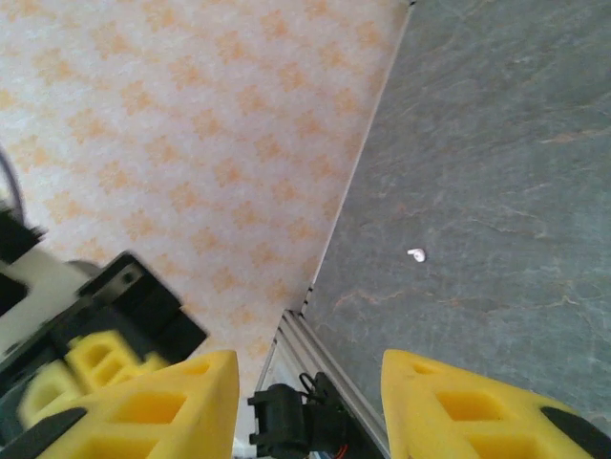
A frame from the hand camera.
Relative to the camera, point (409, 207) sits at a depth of 0.559 metres.
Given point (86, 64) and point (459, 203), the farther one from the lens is point (86, 64).
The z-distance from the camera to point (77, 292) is 0.192 metres.
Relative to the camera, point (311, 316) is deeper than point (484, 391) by 0.660 metres.
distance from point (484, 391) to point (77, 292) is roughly 0.196 metres
